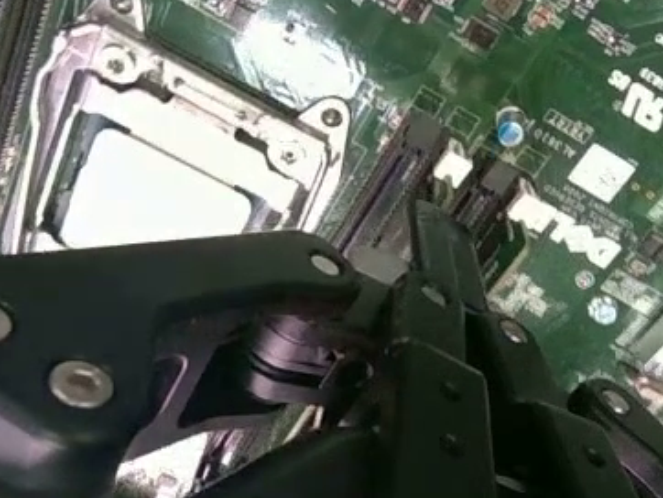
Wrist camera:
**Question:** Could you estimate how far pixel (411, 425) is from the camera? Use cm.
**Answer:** About 8.5 cm from the camera.

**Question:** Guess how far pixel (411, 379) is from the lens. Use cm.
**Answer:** I'd estimate 9.4 cm.

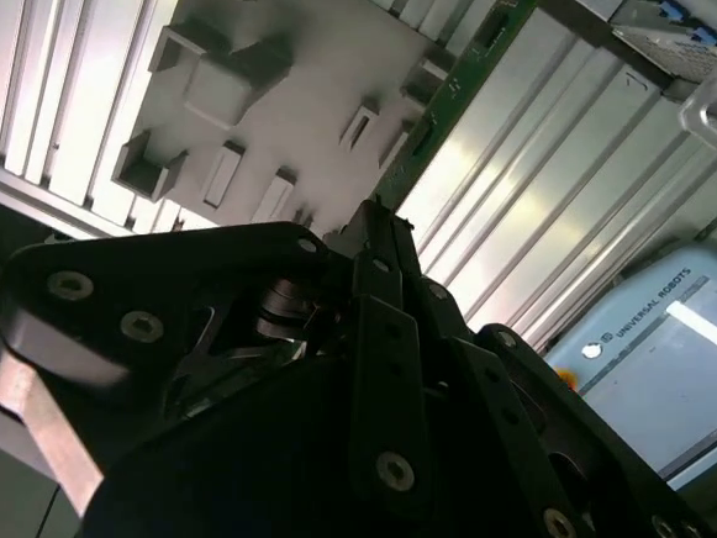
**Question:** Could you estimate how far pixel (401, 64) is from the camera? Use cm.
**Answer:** About 35.6 cm from the camera.

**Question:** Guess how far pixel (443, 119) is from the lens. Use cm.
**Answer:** I'd estimate 16.7 cm.

